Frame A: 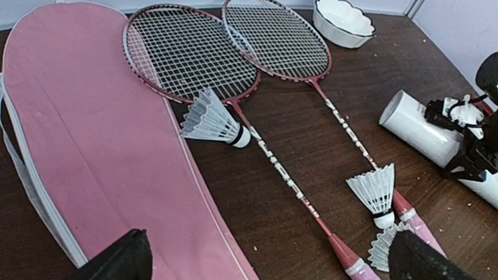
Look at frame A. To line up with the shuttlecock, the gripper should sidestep right.
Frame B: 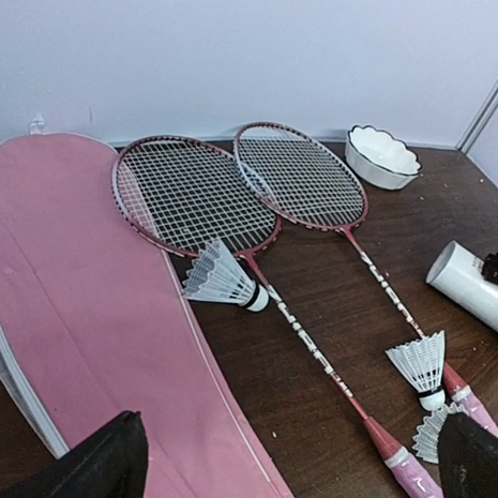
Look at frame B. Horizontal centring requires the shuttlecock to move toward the left.
